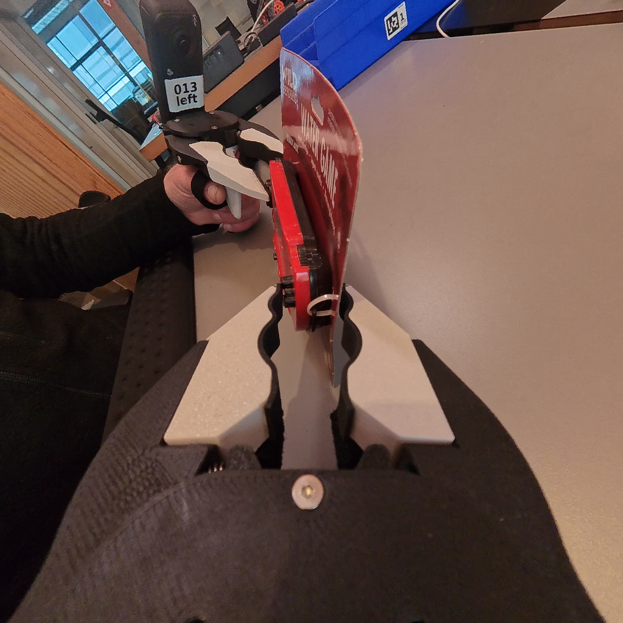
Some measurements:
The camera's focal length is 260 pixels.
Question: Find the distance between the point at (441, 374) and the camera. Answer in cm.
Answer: About 8.0 cm.

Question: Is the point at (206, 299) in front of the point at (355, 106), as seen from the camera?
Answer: yep

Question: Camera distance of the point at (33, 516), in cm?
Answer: I'd estimate 22.8 cm.

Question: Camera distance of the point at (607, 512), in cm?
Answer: It's 10.0 cm away.

